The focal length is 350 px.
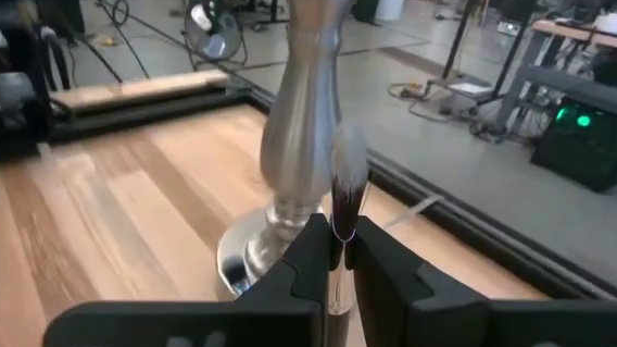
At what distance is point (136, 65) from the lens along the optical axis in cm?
288.3

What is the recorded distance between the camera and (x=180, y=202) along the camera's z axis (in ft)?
1.258

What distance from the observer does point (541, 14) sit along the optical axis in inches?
102.93

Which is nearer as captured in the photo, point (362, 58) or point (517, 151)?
point (517, 151)

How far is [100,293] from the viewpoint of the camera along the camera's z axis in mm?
281

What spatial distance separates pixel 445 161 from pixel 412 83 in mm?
1421

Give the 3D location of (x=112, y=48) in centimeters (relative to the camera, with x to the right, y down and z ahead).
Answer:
(-178.0, -113.4, 315.1)

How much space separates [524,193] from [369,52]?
8.876 ft

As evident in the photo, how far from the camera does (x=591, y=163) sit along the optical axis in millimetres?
2217

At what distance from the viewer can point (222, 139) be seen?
1.660 ft

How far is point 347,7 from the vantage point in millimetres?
188

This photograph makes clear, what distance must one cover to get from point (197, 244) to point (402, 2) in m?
5.274

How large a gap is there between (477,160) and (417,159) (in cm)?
44.4

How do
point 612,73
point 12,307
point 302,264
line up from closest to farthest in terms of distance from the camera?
point 302,264
point 12,307
point 612,73

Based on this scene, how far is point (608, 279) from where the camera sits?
1598 mm

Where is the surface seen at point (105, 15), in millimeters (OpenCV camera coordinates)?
(-2220, -1726, 3790)

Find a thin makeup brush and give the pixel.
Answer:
[345,182]

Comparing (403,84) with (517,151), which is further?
(403,84)
